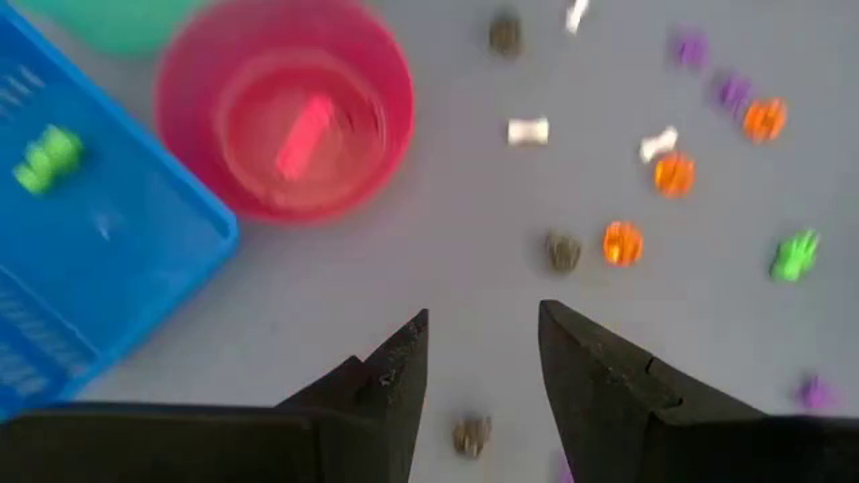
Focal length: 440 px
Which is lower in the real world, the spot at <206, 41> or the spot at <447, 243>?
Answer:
spot at <447, 243>
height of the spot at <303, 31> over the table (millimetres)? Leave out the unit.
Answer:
21
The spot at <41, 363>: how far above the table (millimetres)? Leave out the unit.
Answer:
26
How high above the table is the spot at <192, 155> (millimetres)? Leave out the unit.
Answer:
17
